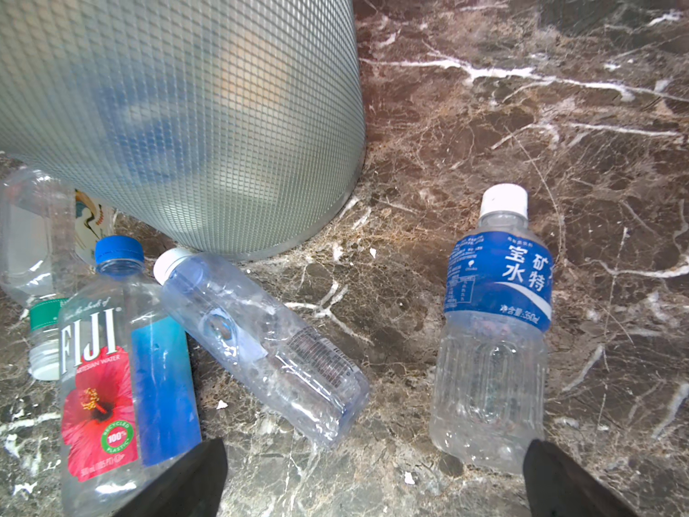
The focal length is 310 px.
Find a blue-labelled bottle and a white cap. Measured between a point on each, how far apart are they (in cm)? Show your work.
Blue-labelled bottle: at (292, 368), depth ≈ 18.6 cm
White cap: at (505, 197), depth ≈ 20.6 cm
Difference in the image plane ≈ 17.1 cm
Depth difference = 20.6 − 18.6 = 2.0 cm
Distance = √(difference in the image plane² + depth difference²) = √(17.1² + 2.0²) = 17.2 cm
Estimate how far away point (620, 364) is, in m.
0.210
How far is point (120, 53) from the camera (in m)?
0.121
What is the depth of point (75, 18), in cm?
11.0
